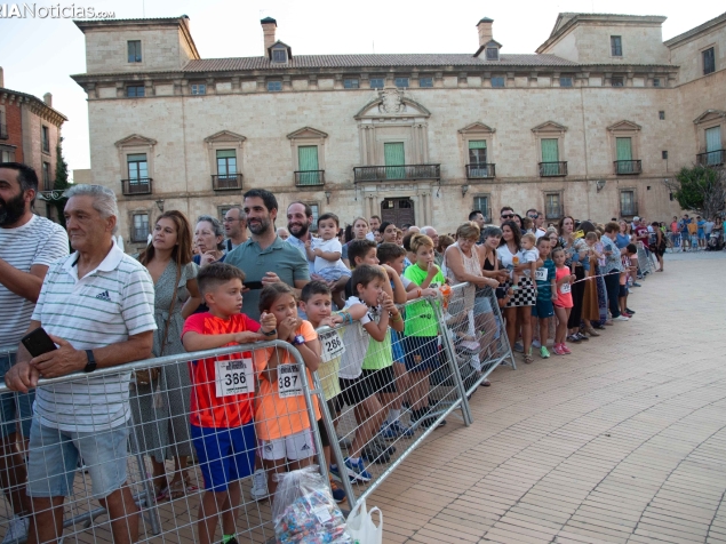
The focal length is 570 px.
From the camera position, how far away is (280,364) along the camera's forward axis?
2888 millimetres

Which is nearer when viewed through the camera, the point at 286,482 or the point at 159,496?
the point at 286,482

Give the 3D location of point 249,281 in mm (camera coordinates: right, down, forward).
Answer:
(-784, 68, 3955)

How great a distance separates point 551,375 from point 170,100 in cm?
2975

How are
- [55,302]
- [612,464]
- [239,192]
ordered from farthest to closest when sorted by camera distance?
[239,192] > [612,464] > [55,302]

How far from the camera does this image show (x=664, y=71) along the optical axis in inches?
1394

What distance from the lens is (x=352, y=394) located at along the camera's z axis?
12.0ft

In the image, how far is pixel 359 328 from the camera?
3791 millimetres

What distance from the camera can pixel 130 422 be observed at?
2913mm

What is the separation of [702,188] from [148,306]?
36455mm

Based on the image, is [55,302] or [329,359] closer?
[55,302]

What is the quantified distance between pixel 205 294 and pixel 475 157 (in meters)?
31.9

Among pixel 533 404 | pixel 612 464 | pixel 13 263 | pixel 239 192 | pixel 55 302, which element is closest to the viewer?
pixel 55 302

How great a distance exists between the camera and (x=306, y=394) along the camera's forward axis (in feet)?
9.32

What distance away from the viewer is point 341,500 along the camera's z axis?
3.42m

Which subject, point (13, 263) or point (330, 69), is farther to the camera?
point (330, 69)

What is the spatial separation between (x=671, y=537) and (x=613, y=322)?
6.98 meters

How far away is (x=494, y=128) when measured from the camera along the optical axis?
33.3m

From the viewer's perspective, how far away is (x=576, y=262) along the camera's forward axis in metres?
8.50

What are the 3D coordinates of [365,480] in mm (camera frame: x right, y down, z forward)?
(14, 1277, 3490)

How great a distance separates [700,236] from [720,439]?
2979 centimetres

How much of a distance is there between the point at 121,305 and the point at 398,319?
6.50ft

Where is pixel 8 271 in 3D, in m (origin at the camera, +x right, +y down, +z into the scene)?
(-1.82, 0.00, 2.94)
